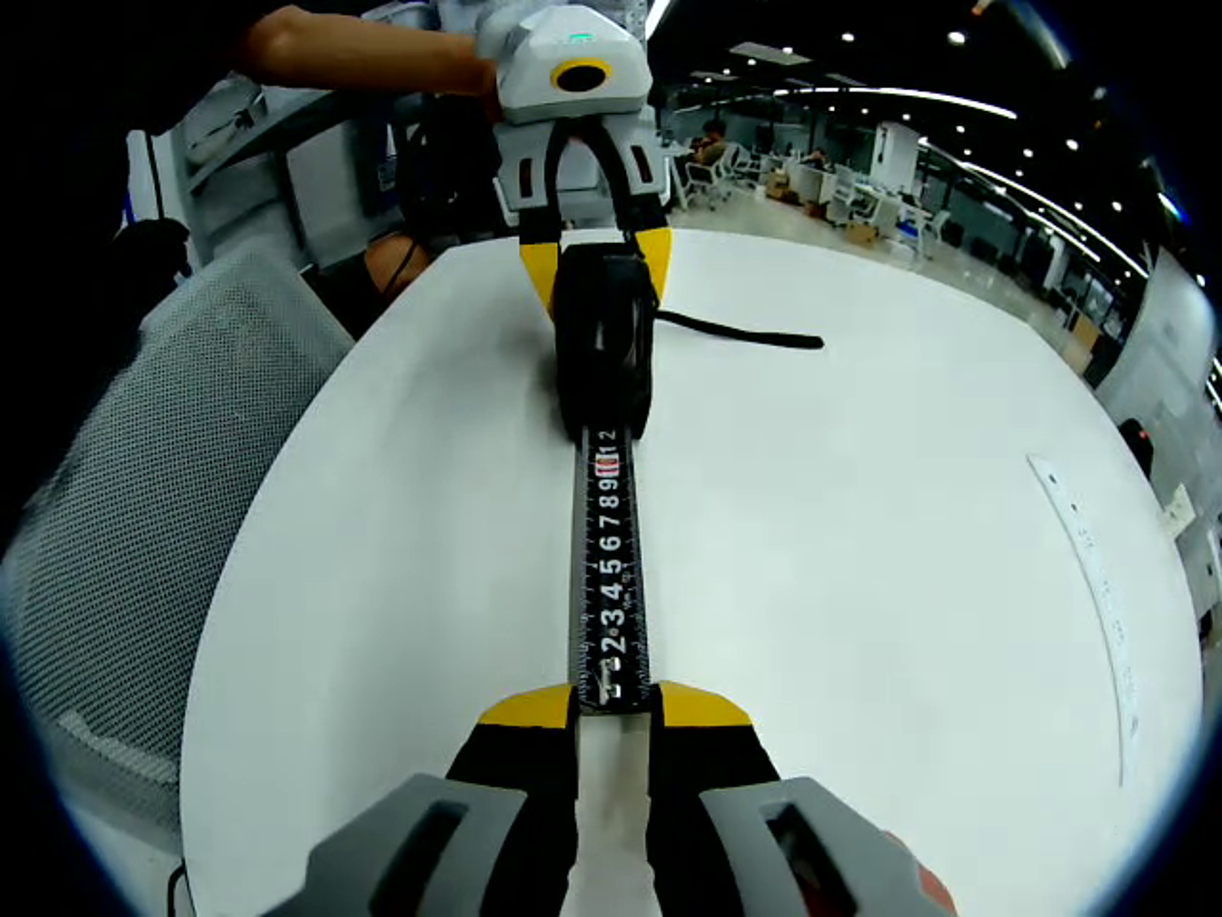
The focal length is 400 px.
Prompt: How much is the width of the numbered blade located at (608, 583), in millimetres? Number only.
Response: 24

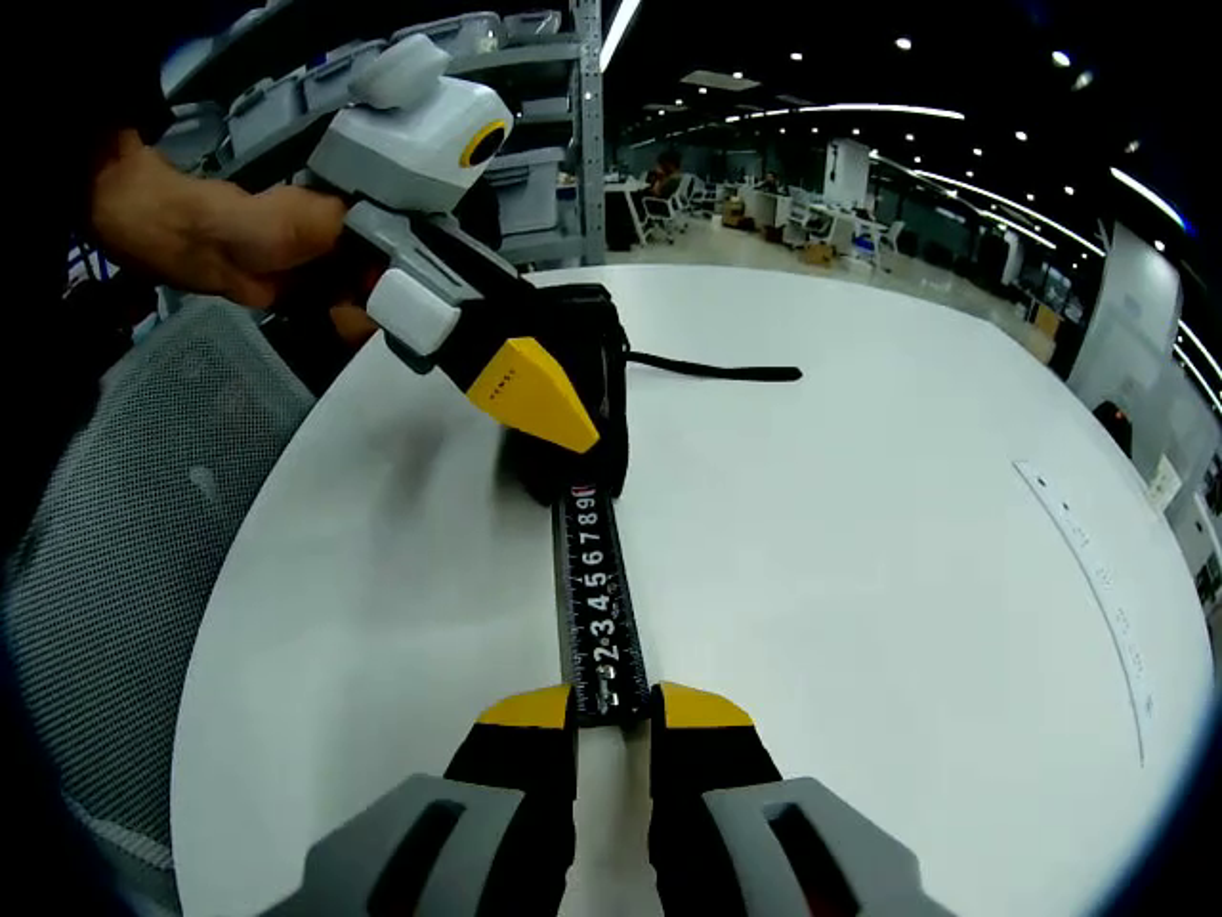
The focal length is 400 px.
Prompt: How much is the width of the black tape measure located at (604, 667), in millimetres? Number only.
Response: 24

